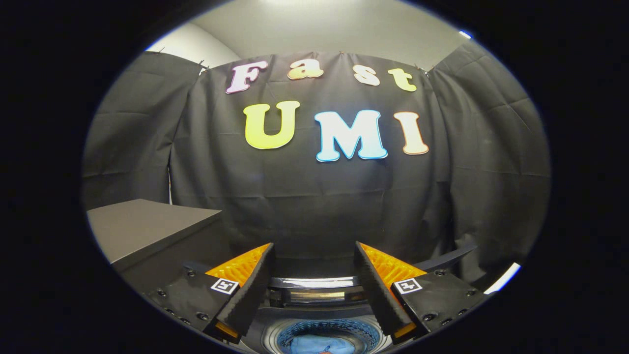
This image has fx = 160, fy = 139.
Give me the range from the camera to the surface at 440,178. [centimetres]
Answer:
70.9 cm
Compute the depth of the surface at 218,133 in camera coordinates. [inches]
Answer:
28.4 in
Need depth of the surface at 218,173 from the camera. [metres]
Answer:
0.728 m
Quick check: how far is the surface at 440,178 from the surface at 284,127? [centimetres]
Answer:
90.6 cm
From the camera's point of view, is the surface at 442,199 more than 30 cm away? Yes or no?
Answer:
Yes
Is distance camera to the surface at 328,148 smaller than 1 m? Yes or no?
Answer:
Yes
